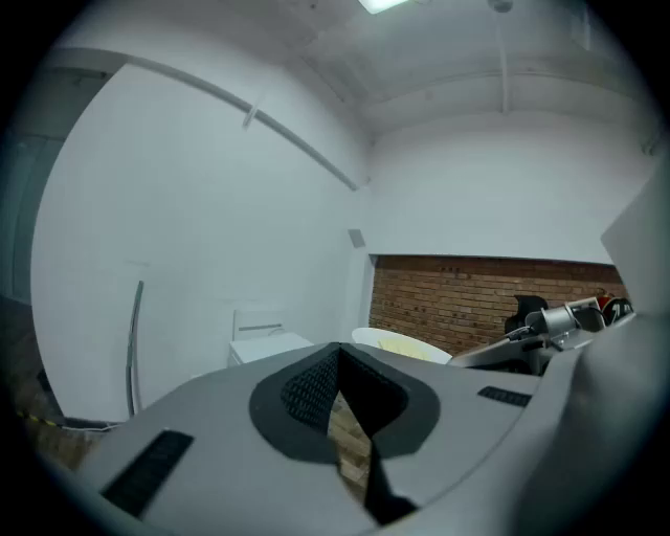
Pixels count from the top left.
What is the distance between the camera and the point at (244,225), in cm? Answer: I'd say 83.5 cm.
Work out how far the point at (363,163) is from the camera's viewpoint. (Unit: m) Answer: I'd estimate 1.604 m.
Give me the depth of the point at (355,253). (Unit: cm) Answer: Roughly 164.7 cm.
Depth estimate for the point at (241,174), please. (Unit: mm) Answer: 775 mm or so.
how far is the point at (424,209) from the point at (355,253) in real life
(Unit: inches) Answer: Around 31.5 in, point to point.
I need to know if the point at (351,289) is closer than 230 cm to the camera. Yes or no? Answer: Yes
